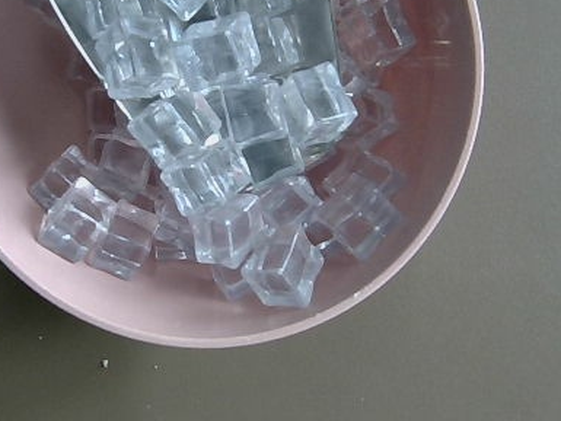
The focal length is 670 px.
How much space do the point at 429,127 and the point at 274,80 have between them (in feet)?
0.226

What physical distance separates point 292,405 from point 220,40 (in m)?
0.194

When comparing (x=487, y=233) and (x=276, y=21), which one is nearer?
(x=276, y=21)

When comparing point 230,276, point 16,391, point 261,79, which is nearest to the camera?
point 261,79

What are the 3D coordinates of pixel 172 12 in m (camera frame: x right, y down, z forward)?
(-0.039, -0.072, 0.239)

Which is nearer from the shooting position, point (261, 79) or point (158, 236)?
point (261, 79)

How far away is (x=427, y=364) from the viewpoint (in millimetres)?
348

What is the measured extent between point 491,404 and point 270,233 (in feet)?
0.551

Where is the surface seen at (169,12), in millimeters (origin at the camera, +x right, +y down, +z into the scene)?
(-40, -72, 238)

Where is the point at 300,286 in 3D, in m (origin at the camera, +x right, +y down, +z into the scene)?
(0.007, 0.028, 0.254)

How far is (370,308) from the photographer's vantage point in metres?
0.344

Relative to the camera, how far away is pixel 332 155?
0.916 feet

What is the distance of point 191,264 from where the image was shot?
0.926 ft

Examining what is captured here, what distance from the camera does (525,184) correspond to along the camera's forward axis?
0.348 m

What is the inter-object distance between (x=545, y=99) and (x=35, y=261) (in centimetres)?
25.6

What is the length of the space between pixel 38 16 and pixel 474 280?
0.795 feet

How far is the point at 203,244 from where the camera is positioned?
0.260 meters

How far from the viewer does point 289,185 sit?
26.3 centimetres

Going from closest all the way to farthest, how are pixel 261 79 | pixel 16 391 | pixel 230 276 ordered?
pixel 261 79, pixel 230 276, pixel 16 391

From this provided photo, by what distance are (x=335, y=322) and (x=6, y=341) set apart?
16.5cm

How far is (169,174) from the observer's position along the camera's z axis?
0.248m

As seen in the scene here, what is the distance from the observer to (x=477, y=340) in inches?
13.76
